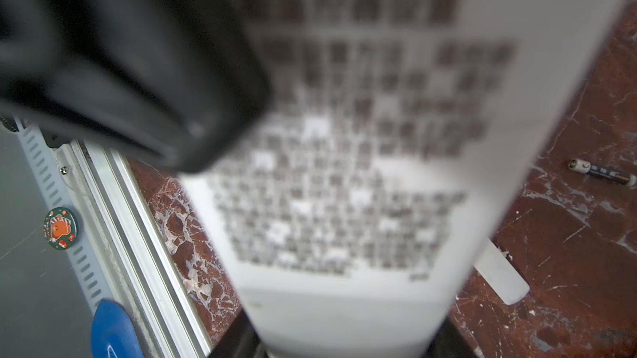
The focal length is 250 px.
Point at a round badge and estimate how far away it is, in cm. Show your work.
Position in the image: (61, 222)
Endpoints: (60, 207), (60, 249)
Size in the image = 249 − 207 = 42 px
Real size ≈ 4.9 cm
Distance from the camera = focal length × real size ÷ size in the image = 250 × 4.9 ÷ 42 = 29.2 cm
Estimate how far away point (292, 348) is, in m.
0.06
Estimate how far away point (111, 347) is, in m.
0.29
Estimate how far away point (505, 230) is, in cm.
22.5
